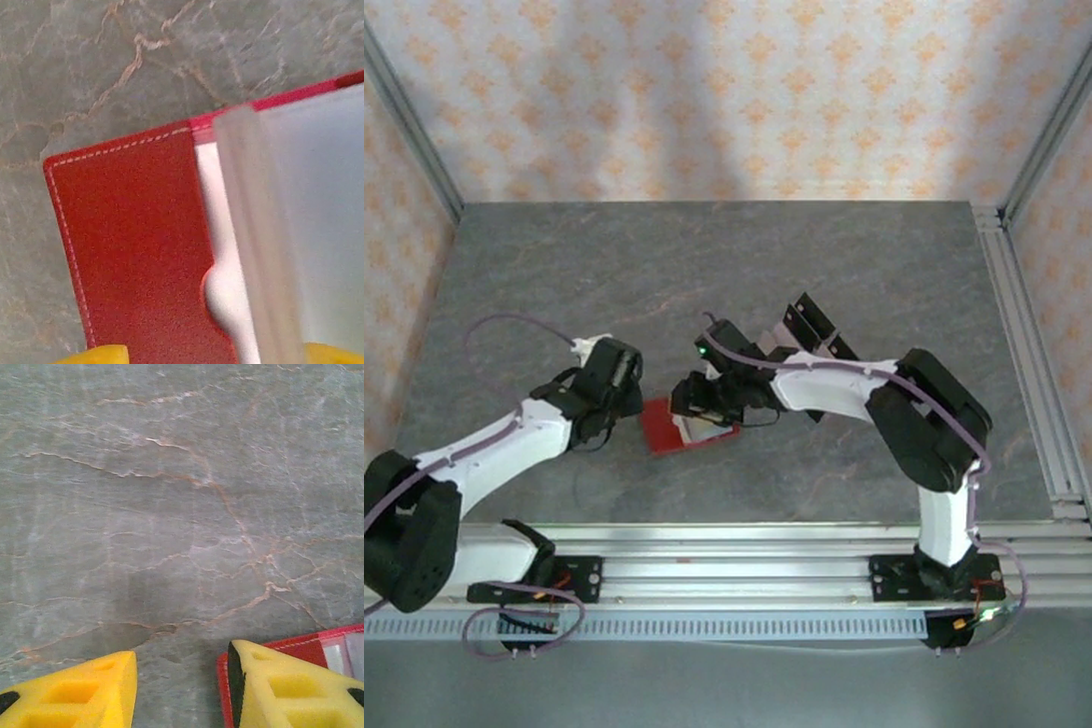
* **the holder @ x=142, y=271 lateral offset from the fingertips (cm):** 2 to the left
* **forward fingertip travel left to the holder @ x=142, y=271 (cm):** 4
